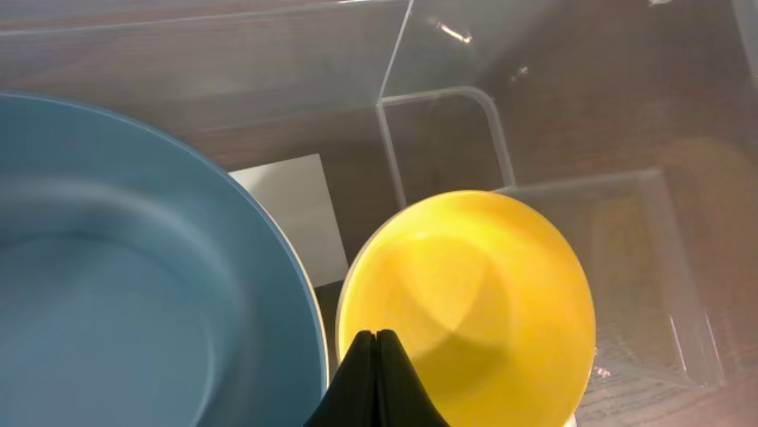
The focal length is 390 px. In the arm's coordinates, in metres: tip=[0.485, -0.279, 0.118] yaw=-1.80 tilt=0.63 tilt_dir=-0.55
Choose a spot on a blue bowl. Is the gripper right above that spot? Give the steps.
Blue bowl: pixel (161, 330)
Spot straight below the gripper: (341, 317)
Gap right in the picture ≈ -0.077 m
Gap up in the picture ≈ -0.009 m
Picture right, in the arm's axes = (cos(yaw), sin(yaw)) = (cos(-1.80), sin(-1.80)) = (-0.227, -0.974)
Picture up, in the arm's axes = (-sin(yaw), cos(yaw)) = (0.974, -0.227)
Move = gap right · picture right + gap up · picture up = -0.077 · (-0.227, -0.974) + (-0.009) · (0.974, -0.227) = (0.009, 0.077) m
Target = tip + move = (0.485, -0.279) + (0.009, 0.077) = (0.494, -0.202) m
Distance to move = √(0.009² + 0.077²) = 0.078 m
Lined up (within 0.02 m)? 0.078 ≥ 0.02, so no
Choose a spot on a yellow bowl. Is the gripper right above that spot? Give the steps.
Yellow bowl: pixel (467, 279)
Spot straight below the gripper: (341, 317)
Gap right in the picture ≈ 0.071 m
Gap up in the picture ≈ 0.014 m
Picture right, in the arm's axes = (cos(yaw), sin(yaw)) = (cos(-1.80), sin(-1.80)) = (-0.227, -0.974)
Picture up, in the arm's axes = (-sin(yaw), cos(yaw)) = (0.974, -0.227)
Move = gap right · picture right + gap up · picture up = 0.071 · (-0.227, -0.974) + 0.014 · (0.974, -0.227) = (-0.002, -0.072) m
Target = tip + move = (0.485, -0.279) + (-0.002, -0.072) = (0.483, -0.351) m
Distance to move = √((-0.002)² + (-0.072)²) = 0.072 m
Lined up (within 0.02 m)? 0.072 ≥ 0.02, so no
